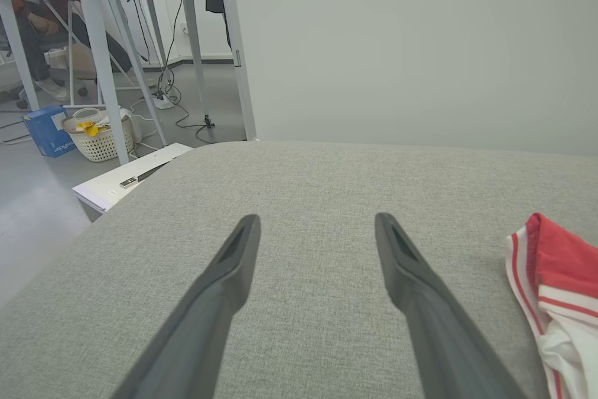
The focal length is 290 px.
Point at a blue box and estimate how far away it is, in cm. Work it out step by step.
Position in the image: (53, 140)
Edge pixels: (42, 109), (58, 156)
Apparent size = √((58 - 42)² + (156 - 109)²) = 50 px
Actual size ≈ 21.5 cm
Depth = focal length × actual size / apparent size = 290 × 21.5 / 50 = 124.7 cm
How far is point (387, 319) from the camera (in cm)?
19.3
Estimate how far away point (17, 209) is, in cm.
106.7
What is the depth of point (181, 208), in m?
0.313
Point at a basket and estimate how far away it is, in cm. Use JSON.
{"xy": [95, 146], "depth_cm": 120.4}
